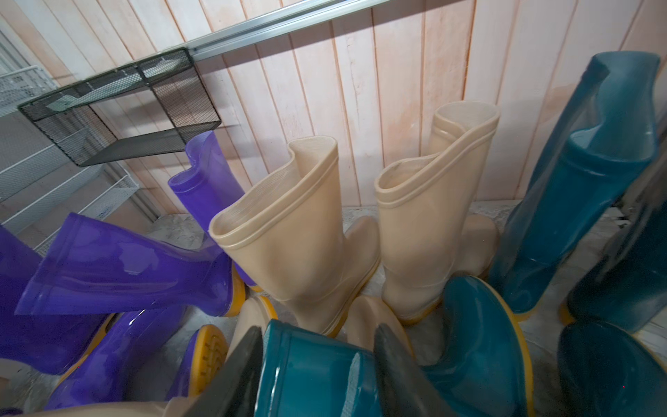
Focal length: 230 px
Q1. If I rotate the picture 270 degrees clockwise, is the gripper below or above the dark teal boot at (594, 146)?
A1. Below.

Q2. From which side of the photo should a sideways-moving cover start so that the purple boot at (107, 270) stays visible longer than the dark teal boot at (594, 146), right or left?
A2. Right.

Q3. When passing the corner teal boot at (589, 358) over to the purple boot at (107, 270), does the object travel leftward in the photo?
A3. Yes.

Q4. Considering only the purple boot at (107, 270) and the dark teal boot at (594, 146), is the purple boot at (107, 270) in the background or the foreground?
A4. The background.

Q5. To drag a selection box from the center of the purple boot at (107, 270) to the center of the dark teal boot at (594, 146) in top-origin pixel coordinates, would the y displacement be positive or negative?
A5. Negative.

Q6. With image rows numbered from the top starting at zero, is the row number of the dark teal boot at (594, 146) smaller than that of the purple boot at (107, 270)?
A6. Yes.

